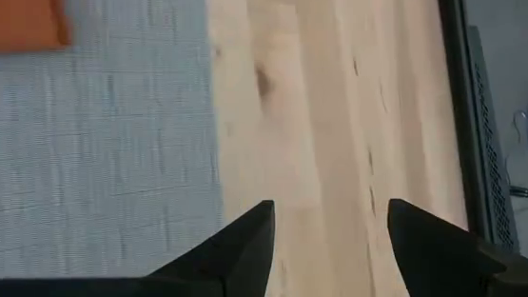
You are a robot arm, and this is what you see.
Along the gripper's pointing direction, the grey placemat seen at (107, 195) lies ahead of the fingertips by 9.2 cm.
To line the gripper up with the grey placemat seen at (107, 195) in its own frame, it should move 14.4 cm left and 4.3 cm down.
